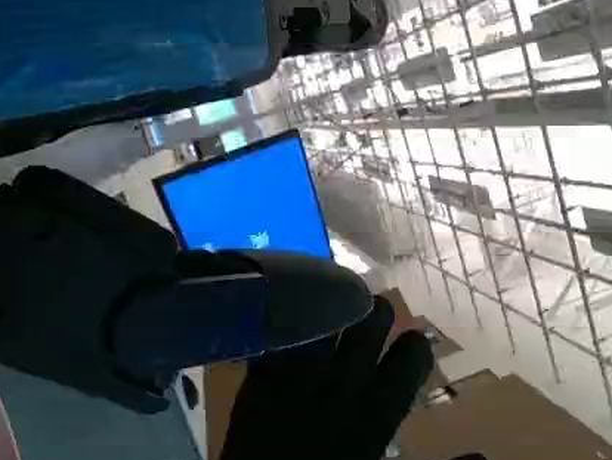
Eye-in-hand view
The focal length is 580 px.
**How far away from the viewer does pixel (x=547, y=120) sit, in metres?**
3.516 m

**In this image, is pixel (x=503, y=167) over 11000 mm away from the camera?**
no

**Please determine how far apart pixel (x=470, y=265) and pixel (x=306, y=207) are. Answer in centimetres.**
407.2 cm

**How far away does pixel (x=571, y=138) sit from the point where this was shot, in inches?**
139.6 in

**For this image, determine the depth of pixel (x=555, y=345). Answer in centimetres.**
431.5 cm

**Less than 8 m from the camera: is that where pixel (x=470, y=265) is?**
yes

